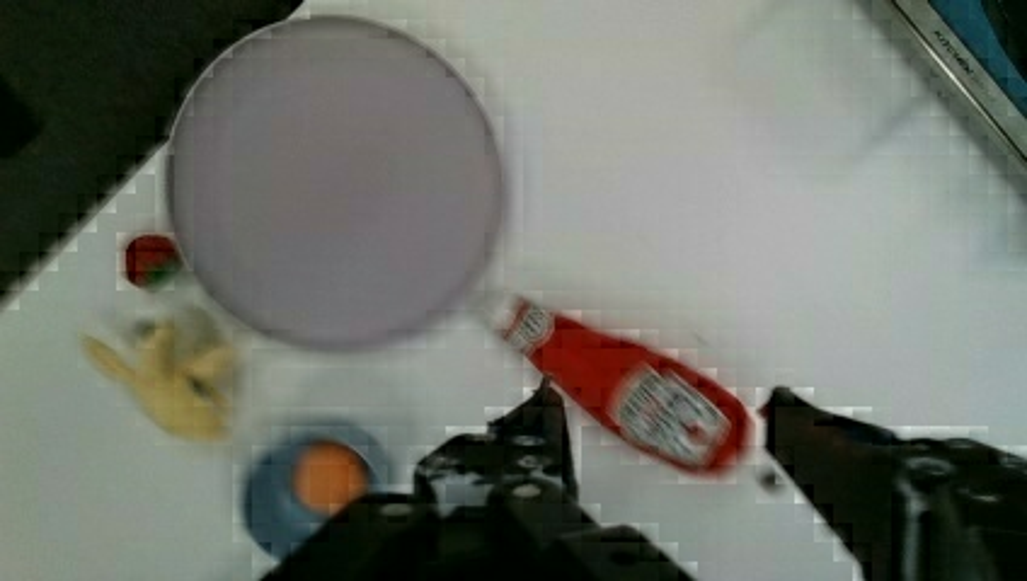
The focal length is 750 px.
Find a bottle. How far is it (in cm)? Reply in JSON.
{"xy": [650, 398], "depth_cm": 49.9}
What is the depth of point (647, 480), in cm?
54.3
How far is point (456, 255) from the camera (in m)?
0.54
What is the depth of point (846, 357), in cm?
54.1
